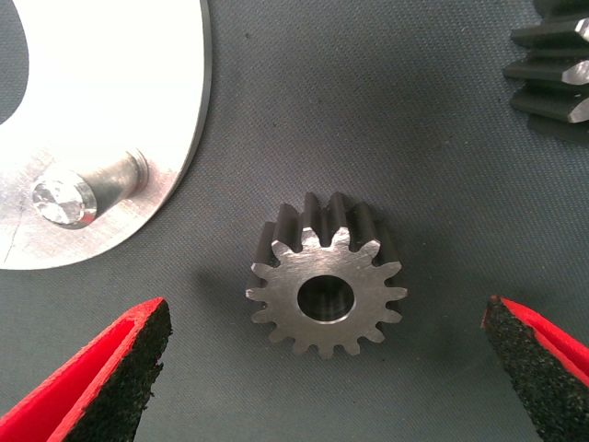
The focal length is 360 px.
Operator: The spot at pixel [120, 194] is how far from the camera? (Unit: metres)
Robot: 0.084 m
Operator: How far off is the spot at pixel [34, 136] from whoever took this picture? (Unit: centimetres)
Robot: 9.0 cm
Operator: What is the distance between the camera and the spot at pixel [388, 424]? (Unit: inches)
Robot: 5.6 in
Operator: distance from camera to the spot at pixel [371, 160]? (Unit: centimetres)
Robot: 9.7 cm
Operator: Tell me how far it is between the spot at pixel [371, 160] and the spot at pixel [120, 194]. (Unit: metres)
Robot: 0.064 m
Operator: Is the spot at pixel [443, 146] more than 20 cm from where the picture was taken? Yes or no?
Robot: No
